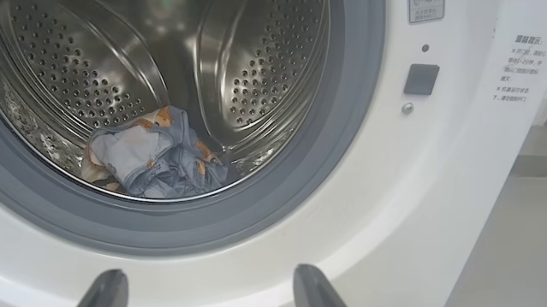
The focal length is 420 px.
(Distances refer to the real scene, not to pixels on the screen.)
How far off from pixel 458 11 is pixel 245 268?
0.255 meters

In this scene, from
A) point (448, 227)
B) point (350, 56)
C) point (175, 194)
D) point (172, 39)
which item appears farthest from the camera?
point (172, 39)

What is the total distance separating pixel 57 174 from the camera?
347 mm

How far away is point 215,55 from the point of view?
595 mm

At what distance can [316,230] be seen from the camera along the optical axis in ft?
1.190

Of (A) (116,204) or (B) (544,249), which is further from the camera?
(B) (544,249)

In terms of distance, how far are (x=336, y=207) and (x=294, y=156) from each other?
5.9 centimetres

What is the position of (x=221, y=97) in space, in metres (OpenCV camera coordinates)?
(-0.076, -0.078, 0.607)

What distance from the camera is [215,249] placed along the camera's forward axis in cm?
35.9

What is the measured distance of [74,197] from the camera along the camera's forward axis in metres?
0.340

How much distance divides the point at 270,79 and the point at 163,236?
0.331 meters

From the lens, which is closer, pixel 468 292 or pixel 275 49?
pixel 275 49

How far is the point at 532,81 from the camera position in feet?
1.038

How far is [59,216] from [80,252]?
3.9 centimetres

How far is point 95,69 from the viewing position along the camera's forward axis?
54.4 centimetres

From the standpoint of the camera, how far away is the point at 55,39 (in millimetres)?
517

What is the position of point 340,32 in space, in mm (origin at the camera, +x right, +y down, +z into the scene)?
(44, -80, 298)

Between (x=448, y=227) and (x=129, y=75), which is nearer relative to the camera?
(x=448, y=227)

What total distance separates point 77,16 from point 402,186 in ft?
1.448

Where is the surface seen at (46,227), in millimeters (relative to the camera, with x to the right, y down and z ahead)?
(-186, 61, 315)

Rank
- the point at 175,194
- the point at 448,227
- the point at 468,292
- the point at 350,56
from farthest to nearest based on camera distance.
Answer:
the point at 468,292 → the point at 175,194 → the point at 448,227 → the point at 350,56

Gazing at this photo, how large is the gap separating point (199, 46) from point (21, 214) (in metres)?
0.355

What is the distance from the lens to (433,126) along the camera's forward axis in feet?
1.095
